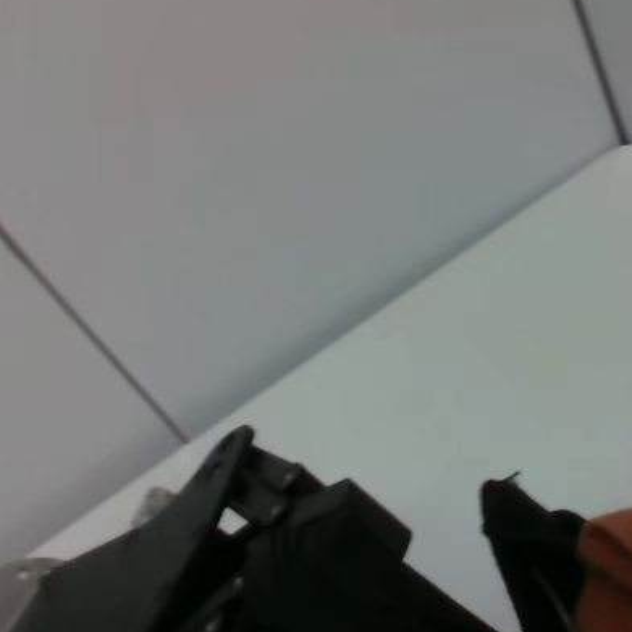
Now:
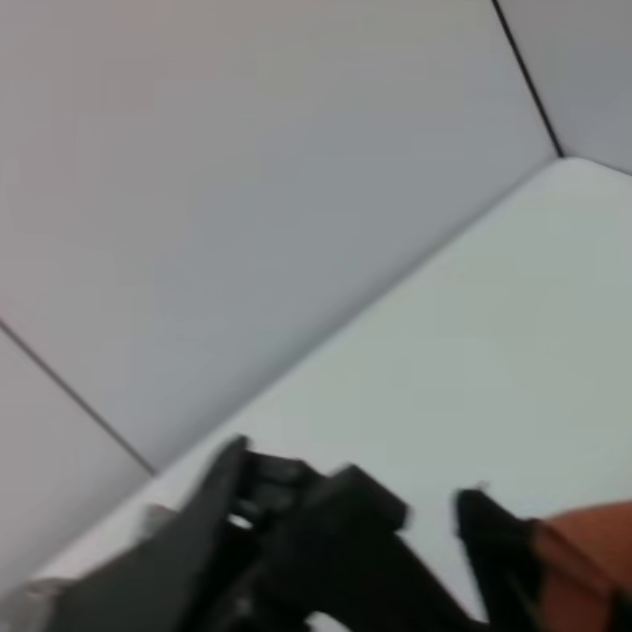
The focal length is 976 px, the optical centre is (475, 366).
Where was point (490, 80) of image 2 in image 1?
[555, 58]
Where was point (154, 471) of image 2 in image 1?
[185, 438]
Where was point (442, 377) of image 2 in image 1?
[484, 362]
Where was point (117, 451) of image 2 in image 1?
[149, 416]
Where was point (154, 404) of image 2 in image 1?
[190, 371]
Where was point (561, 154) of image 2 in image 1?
[624, 140]
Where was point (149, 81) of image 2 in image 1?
[206, 37]
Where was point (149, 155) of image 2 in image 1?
[201, 114]
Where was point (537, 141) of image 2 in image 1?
[600, 127]
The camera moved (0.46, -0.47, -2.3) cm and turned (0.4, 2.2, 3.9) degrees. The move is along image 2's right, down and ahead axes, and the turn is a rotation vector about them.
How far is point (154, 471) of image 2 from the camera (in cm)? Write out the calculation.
Same point in image 1: (185, 438)
Lens distortion: small
Corrected for the turn = (185, 438) rotated by (-0.4, -2.2, -3.9) degrees = (149, 467)
Shift in x = 149 - 154 = -5 px, too small to triangulate
Estimated depth ≈ 73.1 cm
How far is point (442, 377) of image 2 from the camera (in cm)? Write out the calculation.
Same point in image 1: (484, 362)
Lens distortion: small
Corrected for the turn = (484, 362) rotated by (-0.4, -2.2, -3.9) degrees = (446, 369)
Shift in y = 369 - 377 = -8 px, too small to triangulate
Estimated depth ≈ 66.1 cm
